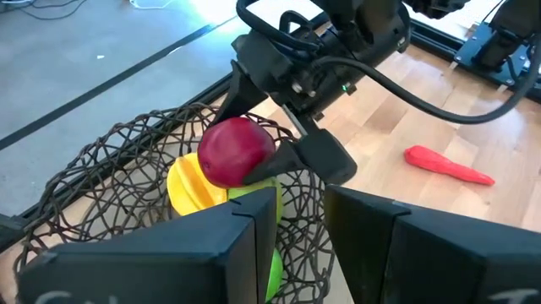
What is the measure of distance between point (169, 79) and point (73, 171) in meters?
1.497

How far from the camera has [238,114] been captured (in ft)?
1.056

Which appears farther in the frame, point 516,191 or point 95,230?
point 516,191

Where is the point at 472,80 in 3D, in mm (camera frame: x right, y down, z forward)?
(464, -170, 629)

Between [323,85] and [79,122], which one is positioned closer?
[323,85]

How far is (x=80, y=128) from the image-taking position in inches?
55.26

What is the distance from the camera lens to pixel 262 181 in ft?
1.008

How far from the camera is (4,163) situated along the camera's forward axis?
1.258 meters

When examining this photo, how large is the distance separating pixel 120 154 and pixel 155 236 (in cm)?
39.3

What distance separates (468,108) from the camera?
0.572 metres

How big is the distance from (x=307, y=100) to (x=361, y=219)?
0.635 ft

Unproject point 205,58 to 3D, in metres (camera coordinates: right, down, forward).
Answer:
(-0.448, -0.641, 1.838)

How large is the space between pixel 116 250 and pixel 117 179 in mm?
402

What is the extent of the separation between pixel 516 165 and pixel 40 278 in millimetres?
663

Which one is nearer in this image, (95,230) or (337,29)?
(337,29)

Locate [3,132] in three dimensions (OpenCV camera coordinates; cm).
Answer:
(-132.4, -10.7, 133.6)

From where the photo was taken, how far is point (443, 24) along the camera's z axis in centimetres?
73.0

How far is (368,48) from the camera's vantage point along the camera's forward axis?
0.809 ft

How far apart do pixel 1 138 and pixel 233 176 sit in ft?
5.428

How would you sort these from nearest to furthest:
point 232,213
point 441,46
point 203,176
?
point 232,213 < point 203,176 < point 441,46

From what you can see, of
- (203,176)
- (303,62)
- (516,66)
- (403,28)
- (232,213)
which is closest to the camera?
(232,213)

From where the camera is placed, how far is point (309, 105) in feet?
0.858

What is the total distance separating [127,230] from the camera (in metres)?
0.366
